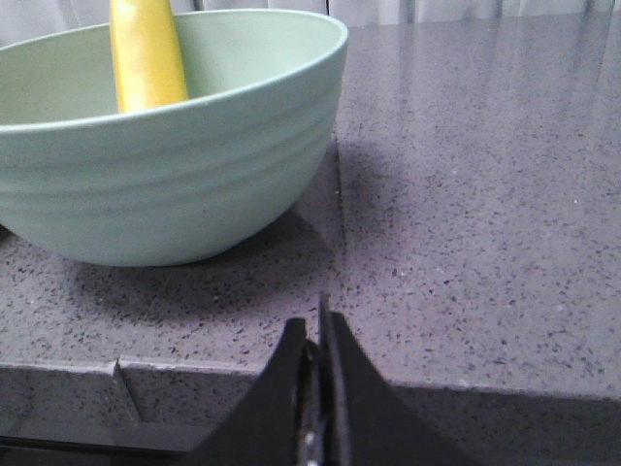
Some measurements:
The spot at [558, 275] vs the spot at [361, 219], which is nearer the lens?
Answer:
The spot at [558, 275].
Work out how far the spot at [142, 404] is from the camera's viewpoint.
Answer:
20 centimetres.
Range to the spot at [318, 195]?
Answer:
30 centimetres.
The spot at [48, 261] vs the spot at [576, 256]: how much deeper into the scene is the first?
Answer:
4 centimetres.
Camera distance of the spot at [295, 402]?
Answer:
8 centimetres.
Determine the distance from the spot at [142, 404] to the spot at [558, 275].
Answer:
19 centimetres.
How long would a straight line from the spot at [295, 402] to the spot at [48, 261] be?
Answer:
23 centimetres.
